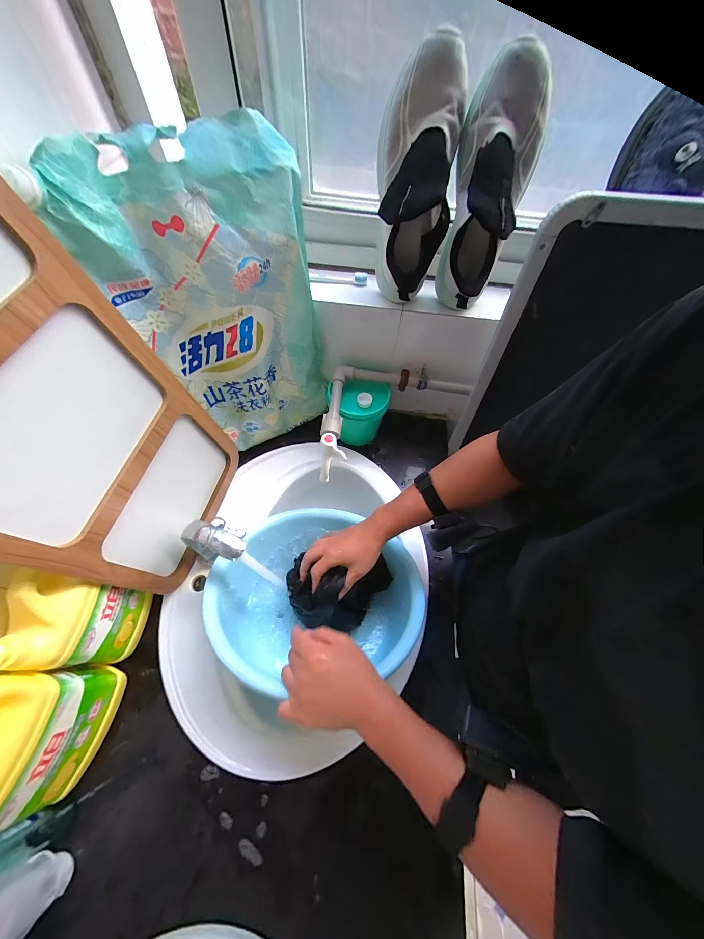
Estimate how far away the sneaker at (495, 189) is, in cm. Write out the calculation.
Opposite edges: (524, 37), (463, 309)
Physical span across the line of sight ≈ 39.2 cm
Span in the image = √((524 − 463)² + (309 − 37)²) = 279 px
Focal length ≈ 310 px
Depth = focal length × physical span / span in the image = 310 × 39.2 / 279 = 43.6 cm
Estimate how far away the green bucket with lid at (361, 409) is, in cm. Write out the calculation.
Opposite edges: (363, 379), (363, 446)
Physical span across the line of sight ≈ 14.5 cm
Span in the image = 446 − 379 = 67 px
Depth = focal length × physical span / span in the image = 310 × 14.5 / 67 = 67.1 cm
